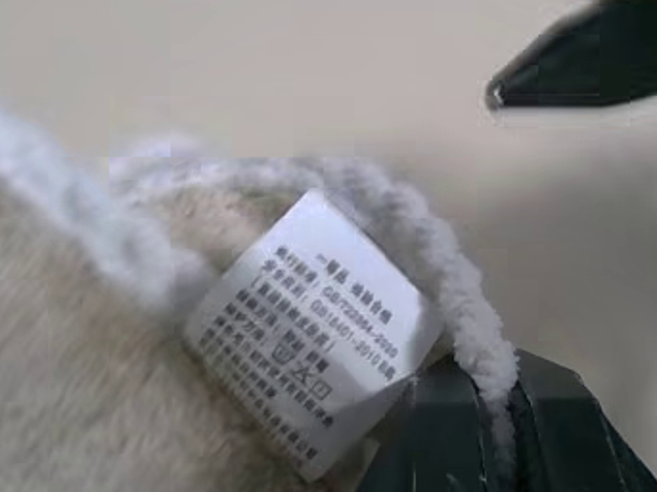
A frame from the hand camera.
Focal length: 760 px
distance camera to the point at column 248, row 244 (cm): 12
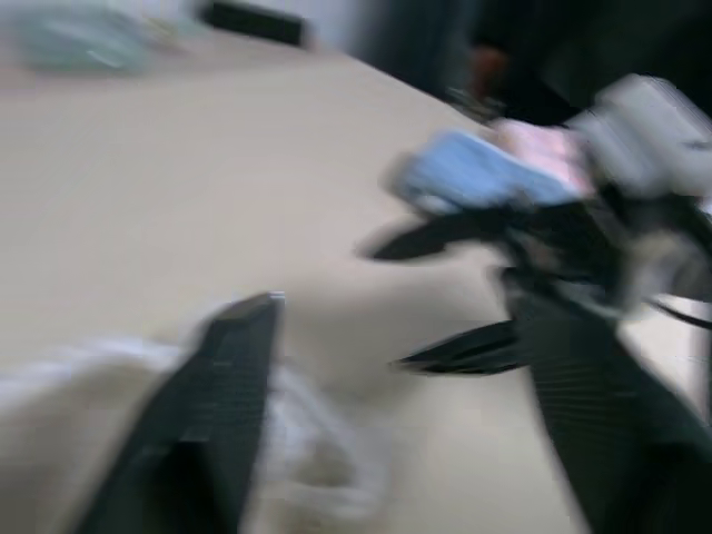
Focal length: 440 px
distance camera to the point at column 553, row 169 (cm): 50
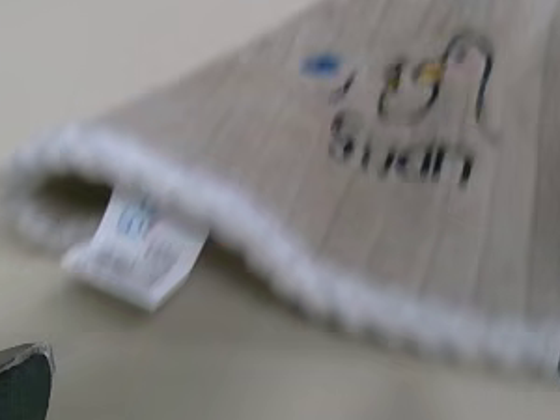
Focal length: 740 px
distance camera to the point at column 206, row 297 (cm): 18
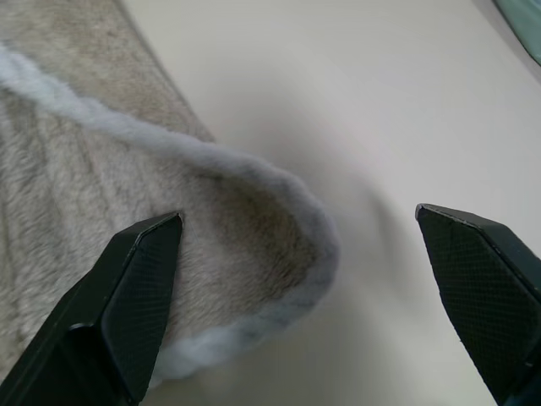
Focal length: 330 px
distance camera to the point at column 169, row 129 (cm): 11
